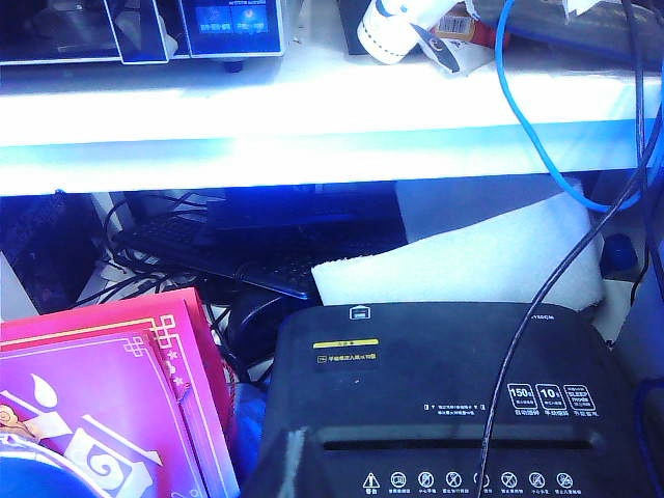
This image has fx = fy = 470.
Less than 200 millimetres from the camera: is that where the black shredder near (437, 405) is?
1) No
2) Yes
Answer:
1
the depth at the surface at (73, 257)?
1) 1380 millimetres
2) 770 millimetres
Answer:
2
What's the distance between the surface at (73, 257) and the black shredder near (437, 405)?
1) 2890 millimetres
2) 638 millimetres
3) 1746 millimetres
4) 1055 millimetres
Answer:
2
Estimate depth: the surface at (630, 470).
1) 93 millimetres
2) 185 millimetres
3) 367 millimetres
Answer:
3
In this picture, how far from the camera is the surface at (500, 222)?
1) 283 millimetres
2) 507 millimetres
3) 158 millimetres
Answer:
2
